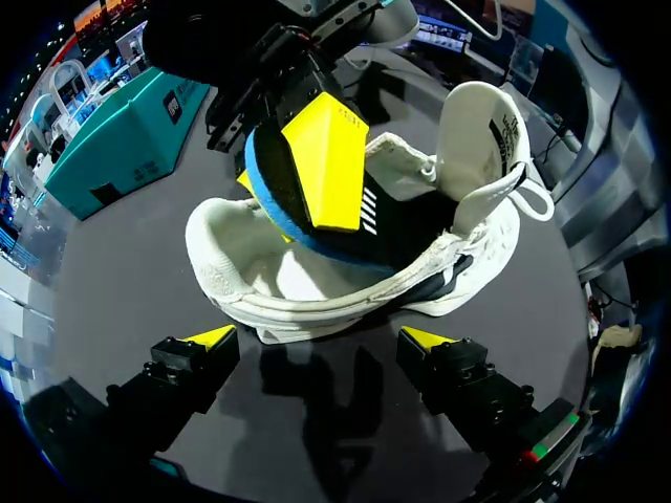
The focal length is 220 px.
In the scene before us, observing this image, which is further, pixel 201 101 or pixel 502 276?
pixel 201 101

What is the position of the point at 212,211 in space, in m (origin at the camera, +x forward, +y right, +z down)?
(0.087, -0.050, -0.017)

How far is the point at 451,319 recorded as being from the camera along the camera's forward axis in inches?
7.03

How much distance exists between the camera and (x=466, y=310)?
181mm

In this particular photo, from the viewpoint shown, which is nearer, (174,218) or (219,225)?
(219,225)

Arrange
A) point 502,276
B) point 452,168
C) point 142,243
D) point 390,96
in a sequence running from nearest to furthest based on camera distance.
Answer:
point 452,168 < point 502,276 < point 142,243 < point 390,96

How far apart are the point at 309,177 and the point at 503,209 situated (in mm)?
196

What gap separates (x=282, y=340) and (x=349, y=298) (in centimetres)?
9.8

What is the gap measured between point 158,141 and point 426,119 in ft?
1.420

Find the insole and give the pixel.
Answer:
(276,173)

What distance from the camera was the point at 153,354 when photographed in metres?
0.057

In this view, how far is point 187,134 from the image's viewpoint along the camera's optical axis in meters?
0.313

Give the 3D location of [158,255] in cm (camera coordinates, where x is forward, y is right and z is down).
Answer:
(21.1, -20.1, 0.6)

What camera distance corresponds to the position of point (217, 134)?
12.1 cm

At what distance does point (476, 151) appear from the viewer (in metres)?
0.089

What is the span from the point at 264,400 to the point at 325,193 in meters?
0.179

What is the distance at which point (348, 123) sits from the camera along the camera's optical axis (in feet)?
0.208

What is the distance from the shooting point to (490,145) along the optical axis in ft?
0.257
